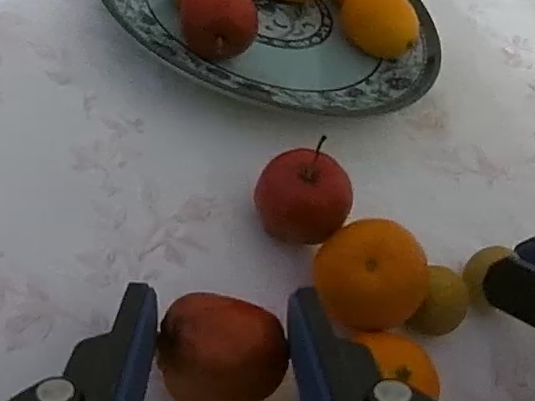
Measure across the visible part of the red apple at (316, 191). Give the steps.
Actual size ≈ 3.0 cm
Endpoints: (259, 215), (349, 179)
Size in pixels = sqrt((349 - 259)^2 + (215 - 179)^2) = 97 px
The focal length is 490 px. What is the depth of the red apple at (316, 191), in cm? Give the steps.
Depth = focal length * actual size / size in pixels = 490 * 3.0 / 97 = 15.2 cm
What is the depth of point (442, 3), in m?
0.291
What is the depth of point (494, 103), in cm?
24.1
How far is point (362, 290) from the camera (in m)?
0.130
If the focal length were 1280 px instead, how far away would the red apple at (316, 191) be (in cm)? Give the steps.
Depth = focal length * actual size / size in pixels = 1280 * 3.0 / 97 = 39.6 cm
